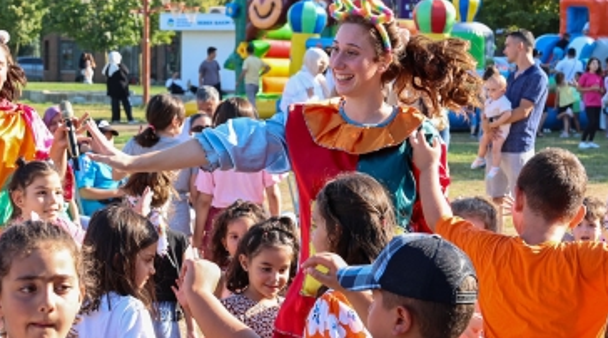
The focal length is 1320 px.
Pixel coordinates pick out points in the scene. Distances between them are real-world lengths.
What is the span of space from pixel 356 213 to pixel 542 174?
86 cm

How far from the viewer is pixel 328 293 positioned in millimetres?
3592

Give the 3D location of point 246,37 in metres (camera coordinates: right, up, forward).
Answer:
(-1.23, 2.80, 28.13)

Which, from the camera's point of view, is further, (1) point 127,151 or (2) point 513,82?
(2) point 513,82

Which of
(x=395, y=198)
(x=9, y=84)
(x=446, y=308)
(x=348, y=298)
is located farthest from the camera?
(x=9, y=84)

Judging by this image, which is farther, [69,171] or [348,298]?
[69,171]

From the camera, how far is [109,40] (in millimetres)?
57630

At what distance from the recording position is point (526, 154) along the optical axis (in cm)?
1129

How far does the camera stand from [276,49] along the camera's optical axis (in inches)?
1053

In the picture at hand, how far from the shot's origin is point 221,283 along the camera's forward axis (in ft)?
17.9

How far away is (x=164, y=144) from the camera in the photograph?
8.68m

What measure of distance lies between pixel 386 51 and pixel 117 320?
4.25 ft

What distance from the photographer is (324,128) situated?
4.51 m

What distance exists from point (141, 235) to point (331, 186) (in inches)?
48.1

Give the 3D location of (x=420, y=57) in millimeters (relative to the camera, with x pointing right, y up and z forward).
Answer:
(408, 391, 4653)

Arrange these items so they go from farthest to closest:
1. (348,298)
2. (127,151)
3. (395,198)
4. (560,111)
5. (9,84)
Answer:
(560,111)
(127,151)
(9,84)
(395,198)
(348,298)

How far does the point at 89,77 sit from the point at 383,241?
47766 millimetres

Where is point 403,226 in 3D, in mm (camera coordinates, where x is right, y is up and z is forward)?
(331, -192, 4414)

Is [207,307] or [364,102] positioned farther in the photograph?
[364,102]

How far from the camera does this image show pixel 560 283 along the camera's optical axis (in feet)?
13.6

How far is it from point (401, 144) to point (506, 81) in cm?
780

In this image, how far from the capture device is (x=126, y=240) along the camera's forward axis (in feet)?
15.3

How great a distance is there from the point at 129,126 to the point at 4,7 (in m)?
34.2
